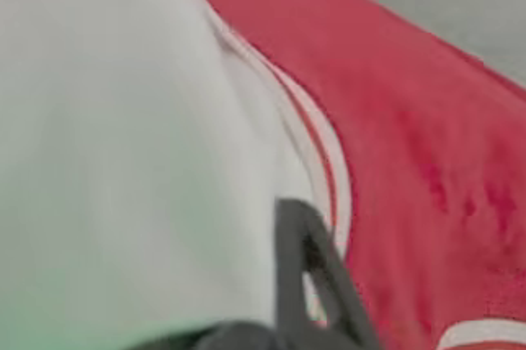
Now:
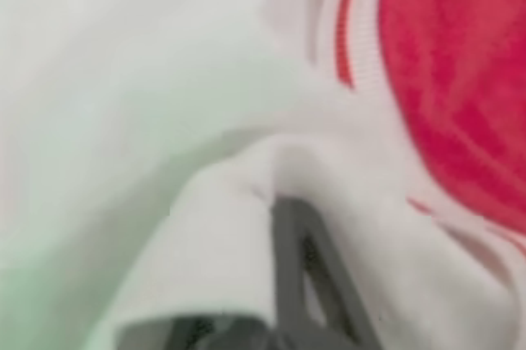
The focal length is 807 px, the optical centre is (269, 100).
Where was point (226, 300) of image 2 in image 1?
moved
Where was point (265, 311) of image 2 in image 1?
moved
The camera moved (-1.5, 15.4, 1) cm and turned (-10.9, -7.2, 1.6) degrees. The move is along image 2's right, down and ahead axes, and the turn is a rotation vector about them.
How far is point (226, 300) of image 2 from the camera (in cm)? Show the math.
In image 1: it moved, so can't triangulate
Depth by eye ~ 8.0 cm
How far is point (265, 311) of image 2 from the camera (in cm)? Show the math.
In image 1: it moved, so can't triangulate
Depth by eye ~ 8.1 cm
